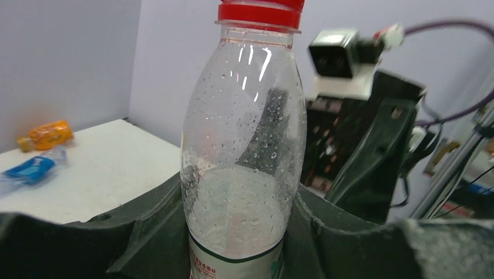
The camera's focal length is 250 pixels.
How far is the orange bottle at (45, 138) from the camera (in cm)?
64.0
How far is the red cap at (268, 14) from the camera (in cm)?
7.9
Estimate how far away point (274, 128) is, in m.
0.08
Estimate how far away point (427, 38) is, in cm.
63.5
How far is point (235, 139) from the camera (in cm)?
8.2
